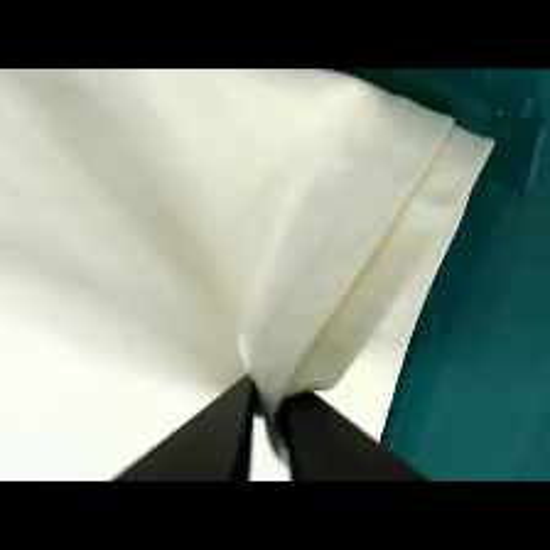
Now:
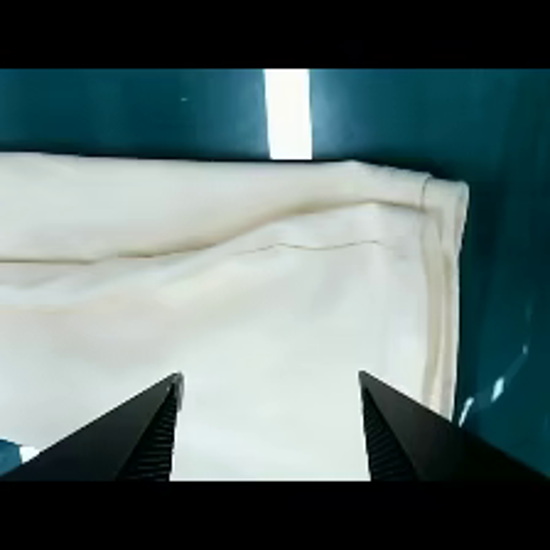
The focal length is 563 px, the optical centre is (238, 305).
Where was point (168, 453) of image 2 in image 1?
on the gripper
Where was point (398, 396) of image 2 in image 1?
on the gripper
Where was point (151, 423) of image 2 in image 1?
on the gripper
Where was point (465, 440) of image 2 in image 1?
on the gripper
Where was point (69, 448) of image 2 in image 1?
on the gripper
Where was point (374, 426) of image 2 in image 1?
on the gripper
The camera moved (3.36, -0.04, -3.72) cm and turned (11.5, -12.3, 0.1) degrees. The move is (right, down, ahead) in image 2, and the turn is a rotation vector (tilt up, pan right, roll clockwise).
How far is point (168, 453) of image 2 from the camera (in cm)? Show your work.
Same point in image 1: it moves with the camera, so can't triangulate
Estimated depth ≈ 15.3 cm
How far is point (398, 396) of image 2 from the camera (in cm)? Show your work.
Same point in image 1: it moves with the camera, so can't triangulate
Estimated depth ≈ 15.1 cm
